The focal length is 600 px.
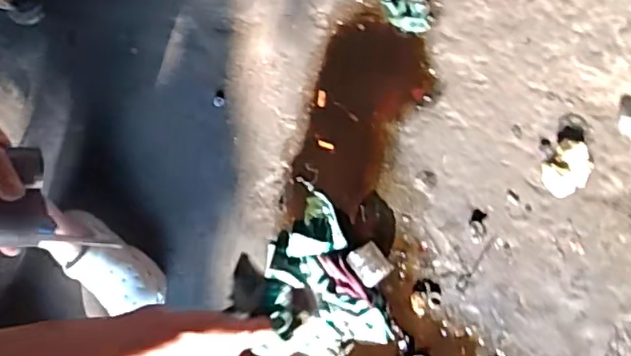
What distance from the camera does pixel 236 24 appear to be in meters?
1.275

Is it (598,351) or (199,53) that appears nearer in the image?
(598,351)

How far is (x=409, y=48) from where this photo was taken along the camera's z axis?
4.140 feet

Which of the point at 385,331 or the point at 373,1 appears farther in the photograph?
the point at 373,1

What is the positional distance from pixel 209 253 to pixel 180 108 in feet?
1.036

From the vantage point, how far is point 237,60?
124.8 cm

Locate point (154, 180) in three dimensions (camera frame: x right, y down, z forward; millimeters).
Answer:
(-322, 6, 1189)

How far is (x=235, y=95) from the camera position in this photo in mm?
1236

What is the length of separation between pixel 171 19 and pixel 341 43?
0.361m

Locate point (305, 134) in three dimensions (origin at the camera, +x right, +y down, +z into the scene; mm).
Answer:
(-21, -90, 1230)

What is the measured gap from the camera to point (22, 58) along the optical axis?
1.233m

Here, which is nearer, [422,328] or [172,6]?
[422,328]

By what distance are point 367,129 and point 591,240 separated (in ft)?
1.611

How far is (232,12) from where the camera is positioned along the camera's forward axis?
128.5 centimetres

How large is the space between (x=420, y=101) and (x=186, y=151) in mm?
494

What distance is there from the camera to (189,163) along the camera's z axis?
120.4 centimetres

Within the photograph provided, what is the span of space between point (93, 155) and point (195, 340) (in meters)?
0.868

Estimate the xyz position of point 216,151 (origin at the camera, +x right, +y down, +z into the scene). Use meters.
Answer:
(-0.201, -0.053, 1.212)

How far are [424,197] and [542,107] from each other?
0.317 meters

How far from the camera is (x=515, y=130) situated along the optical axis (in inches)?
48.22

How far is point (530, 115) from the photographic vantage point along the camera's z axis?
122.9 cm
